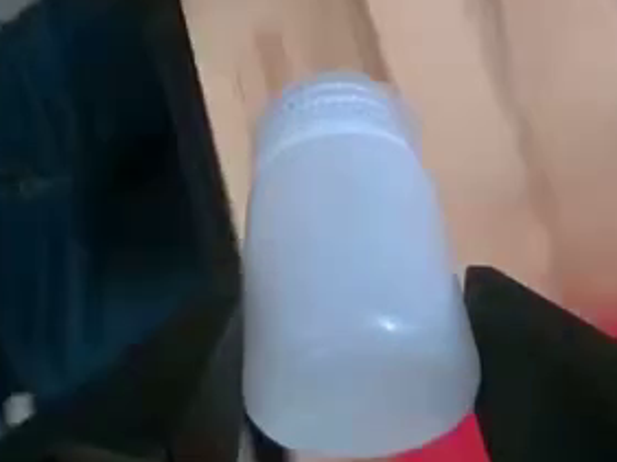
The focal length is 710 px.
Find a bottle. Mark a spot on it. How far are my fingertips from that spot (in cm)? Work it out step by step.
Where the fingertips would meet: pixel (365, 298), depth ≈ 10.9 cm
Bottle: pixel (362, 373), depth ≈ 9.2 cm
Forward = object depth - fingertip depth = 9.2 - 10.9 = -1.7 cm
Right of the fingertips ≈ -0.2 cm
Down from the fingertips ≈ 0.7 cm
Total distance = √(forward² + right² + down²) = √((-1.7)² + (-0.2)² + 0.7²) = 1.8 cm
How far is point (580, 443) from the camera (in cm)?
6.8
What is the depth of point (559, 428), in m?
0.072
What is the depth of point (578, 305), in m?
0.240
